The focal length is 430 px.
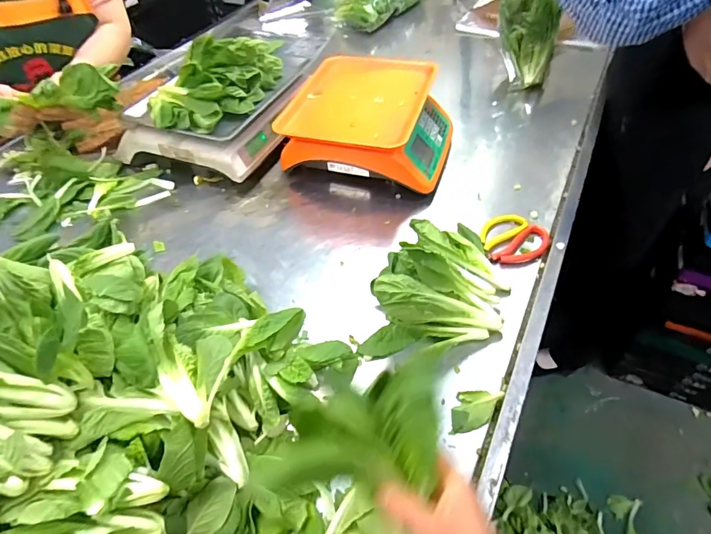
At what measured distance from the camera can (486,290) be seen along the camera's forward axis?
62.6cm

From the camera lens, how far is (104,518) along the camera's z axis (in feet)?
1.221

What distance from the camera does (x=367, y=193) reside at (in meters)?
0.828

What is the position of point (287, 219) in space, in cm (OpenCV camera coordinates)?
(-12.2, -8.5, 77.5)

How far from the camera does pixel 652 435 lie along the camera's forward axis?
1.317m

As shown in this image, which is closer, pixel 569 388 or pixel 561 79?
pixel 561 79

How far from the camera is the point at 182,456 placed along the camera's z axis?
42.1 centimetres

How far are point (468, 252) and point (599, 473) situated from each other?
1031mm

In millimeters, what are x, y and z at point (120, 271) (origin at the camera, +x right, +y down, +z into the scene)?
(-301, 5, 552)

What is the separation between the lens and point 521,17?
0.949 metres

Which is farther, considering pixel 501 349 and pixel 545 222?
pixel 545 222

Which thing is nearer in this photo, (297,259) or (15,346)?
(15,346)

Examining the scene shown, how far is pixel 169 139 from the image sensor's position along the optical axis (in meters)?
0.791

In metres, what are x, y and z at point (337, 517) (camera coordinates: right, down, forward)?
(-0.019, 0.260, 0.447)

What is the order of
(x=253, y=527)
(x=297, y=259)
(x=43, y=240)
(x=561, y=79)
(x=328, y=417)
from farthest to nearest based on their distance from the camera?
(x=561, y=79) → (x=297, y=259) → (x=43, y=240) → (x=253, y=527) → (x=328, y=417)

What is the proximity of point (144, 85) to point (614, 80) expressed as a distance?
1115 millimetres

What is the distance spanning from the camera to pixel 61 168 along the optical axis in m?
0.825

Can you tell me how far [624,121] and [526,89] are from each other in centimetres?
24.8

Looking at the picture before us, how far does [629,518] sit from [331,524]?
115.9 centimetres

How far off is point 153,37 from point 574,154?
5.260 ft

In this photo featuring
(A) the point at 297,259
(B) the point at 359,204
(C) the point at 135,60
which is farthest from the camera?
(C) the point at 135,60

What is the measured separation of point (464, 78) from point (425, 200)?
3.322 ft

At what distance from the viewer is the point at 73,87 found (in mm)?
707
